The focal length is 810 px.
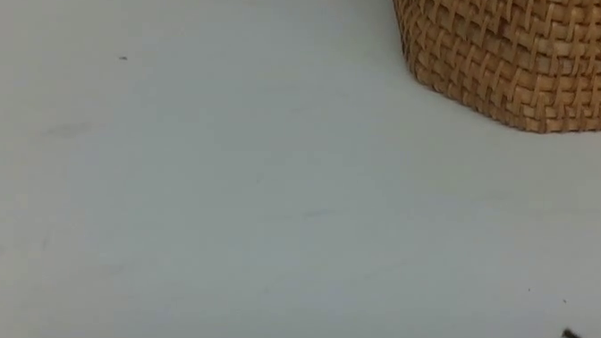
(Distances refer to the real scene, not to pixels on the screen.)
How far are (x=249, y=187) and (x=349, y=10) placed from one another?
124 mm

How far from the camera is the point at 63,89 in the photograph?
0.333 meters

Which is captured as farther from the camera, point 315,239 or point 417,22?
point 417,22

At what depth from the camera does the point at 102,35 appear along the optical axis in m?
0.360

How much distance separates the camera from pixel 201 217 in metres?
0.283

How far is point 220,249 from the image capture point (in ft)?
0.894

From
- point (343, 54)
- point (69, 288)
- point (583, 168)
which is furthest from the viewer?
point (343, 54)

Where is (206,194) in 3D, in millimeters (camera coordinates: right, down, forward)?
(-34, 9, 291)

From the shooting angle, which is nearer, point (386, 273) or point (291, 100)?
point (386, 273)

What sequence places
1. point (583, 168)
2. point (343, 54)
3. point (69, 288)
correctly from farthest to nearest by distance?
point (343, 54), point (583, 168), point (69, 288)

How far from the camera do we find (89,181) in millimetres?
295

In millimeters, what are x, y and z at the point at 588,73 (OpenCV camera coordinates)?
(106, -35, 293)

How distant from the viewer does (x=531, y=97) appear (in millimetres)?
303

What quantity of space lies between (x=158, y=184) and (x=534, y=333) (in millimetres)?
140

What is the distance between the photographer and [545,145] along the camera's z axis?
1.024ft

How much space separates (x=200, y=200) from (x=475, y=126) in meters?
0.113

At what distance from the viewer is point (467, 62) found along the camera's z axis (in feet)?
1.024

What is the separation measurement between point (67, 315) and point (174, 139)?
0.280ft

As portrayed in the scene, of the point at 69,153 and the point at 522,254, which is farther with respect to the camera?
the point at 69,153

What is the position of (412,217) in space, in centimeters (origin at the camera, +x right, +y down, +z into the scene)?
(4.0, 1.7, 28.3)

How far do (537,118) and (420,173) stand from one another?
5.3 cm

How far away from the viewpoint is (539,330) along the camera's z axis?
24.9 centimetres

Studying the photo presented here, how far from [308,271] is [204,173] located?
0.059 metres
